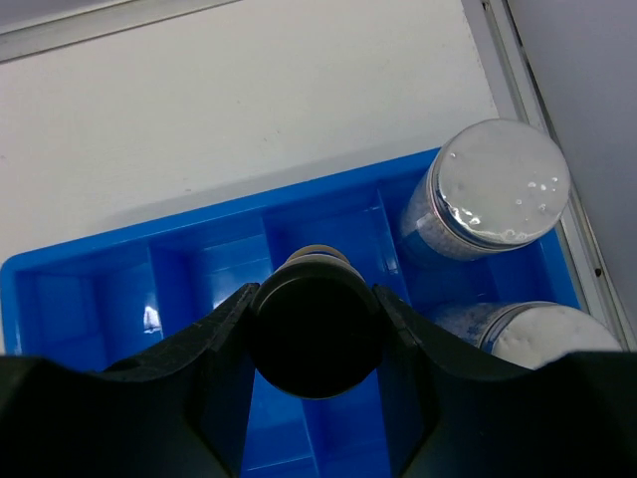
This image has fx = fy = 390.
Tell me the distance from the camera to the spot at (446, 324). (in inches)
It's roughly 9.3 in from the lens.

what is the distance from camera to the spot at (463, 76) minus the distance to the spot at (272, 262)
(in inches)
Approximately 2.7 in.

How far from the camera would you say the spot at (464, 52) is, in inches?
Approximately 13.3 in.

